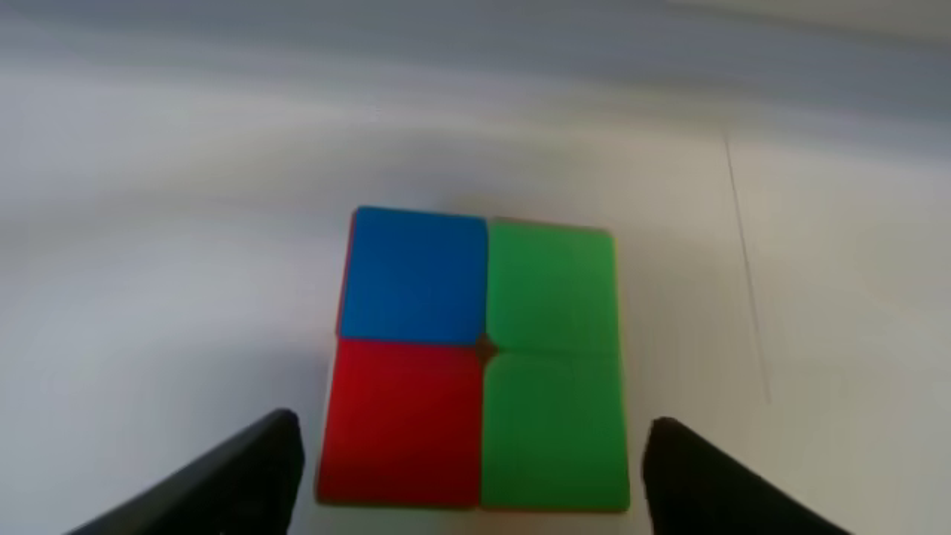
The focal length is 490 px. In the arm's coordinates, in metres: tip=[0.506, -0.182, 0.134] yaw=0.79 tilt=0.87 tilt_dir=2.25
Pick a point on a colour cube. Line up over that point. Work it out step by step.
Colour cube: pixel (480, 357)
Where the gripper would land: (474, 421)
Gap right in the picture ≈ -0.001 m
Gap up in the picture ≈ 0.010 m
Picture right, in the arm's axes = (cos(yaw), sin(yaw)) = (cos(0.79), sin(0.79)) = (0.704, 0.710)
Picture up, in the arm's axes = (-sin(yaw), cos(yaw)) = (-0.710, 0.704)
Move = gap right × picture right + gap up × picture up = -0.001 × (0.704, 0.710) + 0.010 × (-0.710, 0.704) = (-0.008, 0.006) m
New position = tip + move = (0.506, -0.182) + (-0.008, 0.006) = (0.498, -0.176) m
Length of the move = √((-0.008)² + 0.006²) = 0.010 m
Lined up to begin with (within 0.02 m)? 0.010 < 0.02, so yes
